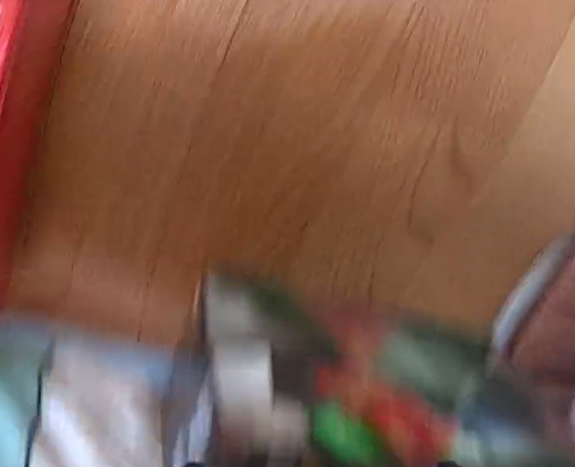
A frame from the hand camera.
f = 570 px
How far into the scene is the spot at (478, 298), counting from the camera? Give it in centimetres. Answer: about 41.9cm
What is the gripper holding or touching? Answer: No gripper can be clearly made out in this blurry photo, so it's not possible to tell whether it is holding anything.
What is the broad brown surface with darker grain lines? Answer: A wood-grain surface, like a floor or tabletop
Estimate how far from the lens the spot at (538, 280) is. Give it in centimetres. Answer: about 41.7cm
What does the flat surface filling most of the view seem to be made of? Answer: Wood, or something wood-look
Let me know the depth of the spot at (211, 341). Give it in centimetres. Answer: about 23.4cm
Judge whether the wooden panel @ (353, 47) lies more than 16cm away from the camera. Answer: yes
